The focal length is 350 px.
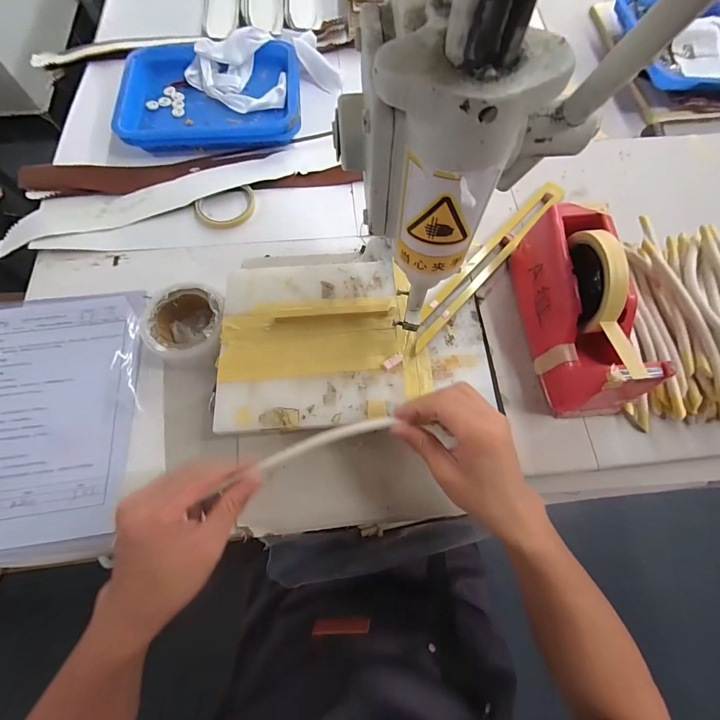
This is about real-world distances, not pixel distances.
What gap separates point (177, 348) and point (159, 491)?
204mm

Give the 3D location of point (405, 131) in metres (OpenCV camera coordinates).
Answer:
(0.024, -0.117, 0.178)

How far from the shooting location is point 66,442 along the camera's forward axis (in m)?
0.42

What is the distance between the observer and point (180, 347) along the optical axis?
1.362 feet

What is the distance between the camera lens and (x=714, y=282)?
35.4 cm

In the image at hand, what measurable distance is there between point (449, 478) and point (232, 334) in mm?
276

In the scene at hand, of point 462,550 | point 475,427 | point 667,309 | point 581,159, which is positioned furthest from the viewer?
point 462,550

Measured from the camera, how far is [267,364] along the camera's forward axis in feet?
1.29

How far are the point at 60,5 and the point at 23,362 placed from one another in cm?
186.2

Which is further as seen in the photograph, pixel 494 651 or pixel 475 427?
pixel 494 651

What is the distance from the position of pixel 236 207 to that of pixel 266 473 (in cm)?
39.3

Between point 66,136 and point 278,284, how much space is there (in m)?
0.46

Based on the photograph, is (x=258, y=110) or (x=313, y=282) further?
(x=258, y=110)

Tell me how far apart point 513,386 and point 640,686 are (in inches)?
10.63

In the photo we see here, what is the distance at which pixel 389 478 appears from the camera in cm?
41.0

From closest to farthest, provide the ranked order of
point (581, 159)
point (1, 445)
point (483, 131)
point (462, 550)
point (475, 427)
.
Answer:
point (483, 131) → point (475, 427) → point (1, 445) → point (581, 159) → point (462, 550)

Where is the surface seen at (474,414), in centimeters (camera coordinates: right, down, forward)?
(9.2, 4.4, 27.9)

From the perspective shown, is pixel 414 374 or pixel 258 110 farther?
pixel 258 110

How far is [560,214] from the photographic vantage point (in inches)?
13.31

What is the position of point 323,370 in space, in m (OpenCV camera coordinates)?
(-0.039, 0.012, 0.388)

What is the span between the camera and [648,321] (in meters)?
0.36

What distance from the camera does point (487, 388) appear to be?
37.8cm

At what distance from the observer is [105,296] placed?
0.49 meters
